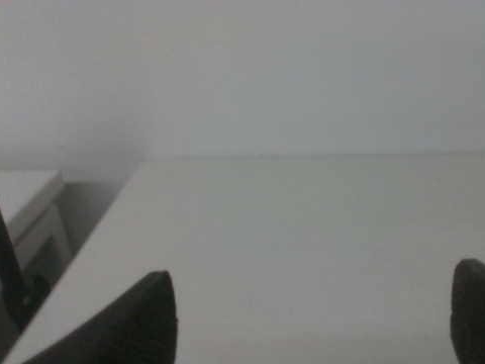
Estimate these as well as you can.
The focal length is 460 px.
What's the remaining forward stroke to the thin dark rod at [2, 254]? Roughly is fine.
29 centimetres
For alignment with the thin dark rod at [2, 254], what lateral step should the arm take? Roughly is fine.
left: 29 centimetres
